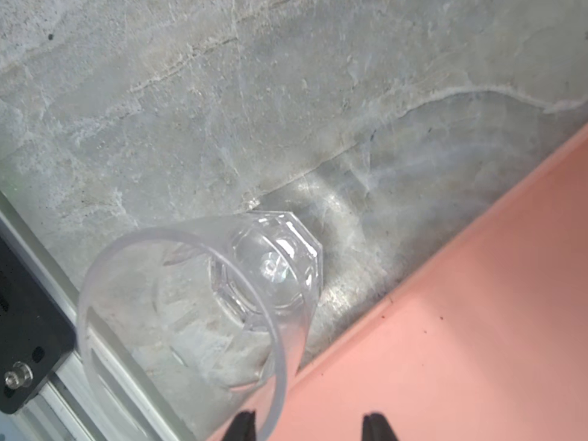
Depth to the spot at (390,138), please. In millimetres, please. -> 148 millimetres.
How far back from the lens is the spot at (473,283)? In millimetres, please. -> 145 millimetres.
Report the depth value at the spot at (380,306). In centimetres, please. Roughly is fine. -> 15 centimetres.
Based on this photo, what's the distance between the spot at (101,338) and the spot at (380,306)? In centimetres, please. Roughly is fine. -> 15 centimetres.
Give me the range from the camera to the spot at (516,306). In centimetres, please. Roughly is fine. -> 14 centimetres.
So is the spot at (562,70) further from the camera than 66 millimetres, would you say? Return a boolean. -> True
